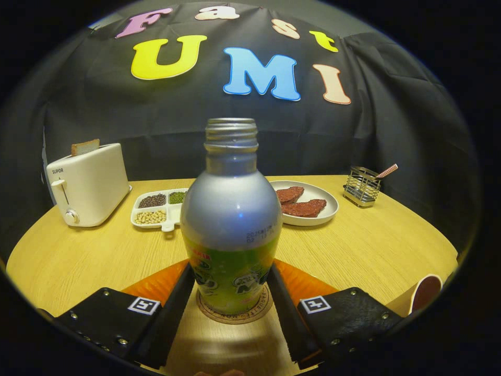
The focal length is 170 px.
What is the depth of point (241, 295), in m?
0.111
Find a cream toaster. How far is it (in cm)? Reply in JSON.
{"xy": [87, 178], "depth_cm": 22.6}
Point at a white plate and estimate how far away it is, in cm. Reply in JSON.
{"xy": [312, 192], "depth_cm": 41.0}
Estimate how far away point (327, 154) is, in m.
0.707
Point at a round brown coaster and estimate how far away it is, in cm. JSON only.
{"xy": [219, 317], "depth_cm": 13.3}
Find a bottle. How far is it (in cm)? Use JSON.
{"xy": [231, 208], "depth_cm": 7.8}
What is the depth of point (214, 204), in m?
0.079
